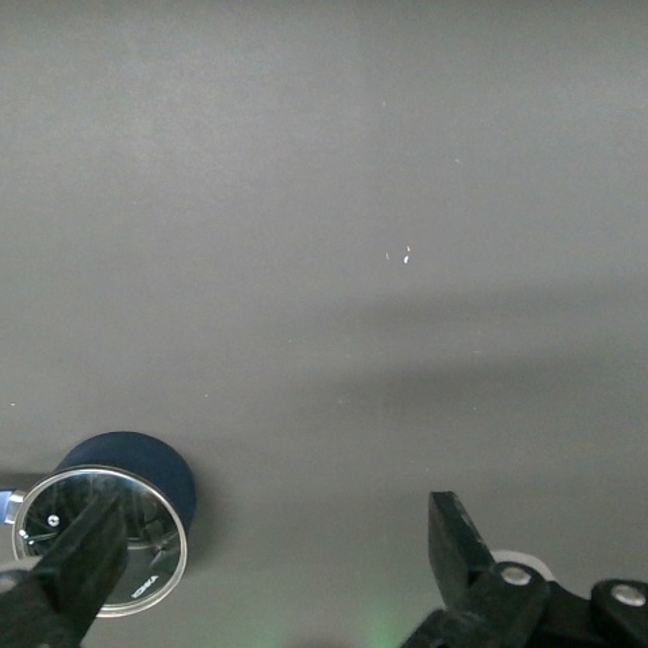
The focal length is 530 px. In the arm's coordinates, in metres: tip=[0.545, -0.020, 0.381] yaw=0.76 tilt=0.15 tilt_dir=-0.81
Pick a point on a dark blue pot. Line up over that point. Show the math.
Dark blue pot: pixel (138, 459)
Going straight down, the gripper lands at: (301, 303)
Gap right in the image ≈ -0.170 m
Gap up in the image ≈ -0.151 m
Image right, in the arm's axes = (cos(yaw), sin(yaw)) = (cos(0.76), sin(0.76)) = (0.725, 0.689)
Image up, in the arm's axes = (-sin(yaw), cos(yaw)) = (-0.689, 0.725)
Move = gap right × image right + gap up × image up = -0.170 × (0.725, 0.689) + (-0.151) × (-0.689, 0.725) = (-0.019, -0.227) m
Goal = tip + move = (0.545, -0.020) + (-0.019, -0.227) = (0.526, -0.247) m
Distance to move = √((-0.019)² + (-0.227)²) = 0.228 m
Lined up to begin with (within 0.02 m)? 0.228 ≥ 0.02, so no
